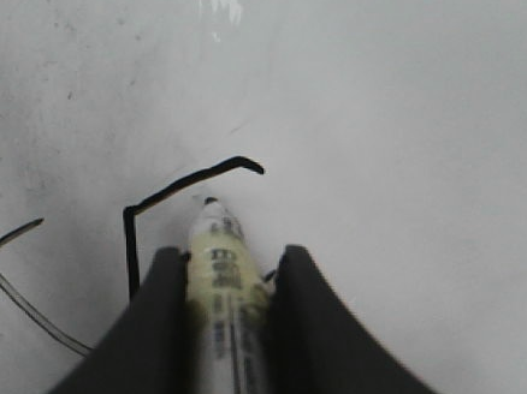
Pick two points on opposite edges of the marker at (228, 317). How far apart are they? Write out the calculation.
Actual size ≈ 1.2 cm
Edges: (189, 317), (265, 317)
Size in the image = 265 - 189 = 76 px
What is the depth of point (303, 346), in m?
0.08
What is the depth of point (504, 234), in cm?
16.1
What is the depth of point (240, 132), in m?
0.19
